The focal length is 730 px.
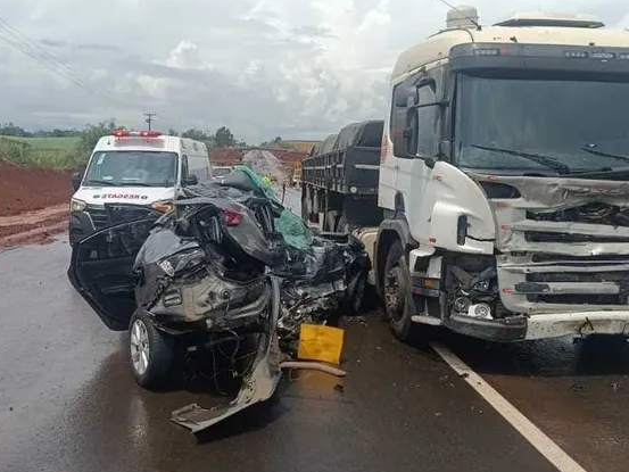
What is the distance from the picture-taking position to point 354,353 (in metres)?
7.24

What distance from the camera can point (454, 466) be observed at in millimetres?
4609

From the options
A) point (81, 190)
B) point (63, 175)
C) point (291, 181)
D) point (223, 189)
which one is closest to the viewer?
point (223, 189)

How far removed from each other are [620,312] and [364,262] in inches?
136

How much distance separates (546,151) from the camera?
6.28 meters

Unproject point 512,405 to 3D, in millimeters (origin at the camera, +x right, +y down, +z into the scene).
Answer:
(1534, 1316, 5767)

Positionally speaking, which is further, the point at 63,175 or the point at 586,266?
the point at 63,175

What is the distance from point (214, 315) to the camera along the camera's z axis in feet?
18.0

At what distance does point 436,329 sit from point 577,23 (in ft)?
11.5

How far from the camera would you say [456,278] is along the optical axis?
6.36 metres

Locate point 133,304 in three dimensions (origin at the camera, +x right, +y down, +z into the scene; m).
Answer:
(-1.76, 0.66, 7.06)

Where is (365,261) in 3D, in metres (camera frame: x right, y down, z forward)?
(0.63, 0.31, 9.07)

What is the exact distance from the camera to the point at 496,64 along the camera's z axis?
6.28 metres

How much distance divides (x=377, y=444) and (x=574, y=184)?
2640mm

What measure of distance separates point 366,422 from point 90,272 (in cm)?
304

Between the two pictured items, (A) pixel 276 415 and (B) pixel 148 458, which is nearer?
(B) pixel 148 458

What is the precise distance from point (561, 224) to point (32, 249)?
39.0 ft

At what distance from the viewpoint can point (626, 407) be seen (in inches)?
228

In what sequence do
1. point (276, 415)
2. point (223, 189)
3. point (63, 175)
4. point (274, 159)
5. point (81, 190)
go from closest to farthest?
point (276, 415)
point (223, 189)
point (81, 190)
point (63, 175)
point (274, 159)

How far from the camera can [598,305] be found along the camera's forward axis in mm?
6213

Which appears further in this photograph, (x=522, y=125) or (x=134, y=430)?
(x=522, y=125)

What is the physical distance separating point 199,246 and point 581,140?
336 cm

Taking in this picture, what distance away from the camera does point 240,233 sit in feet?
18.2
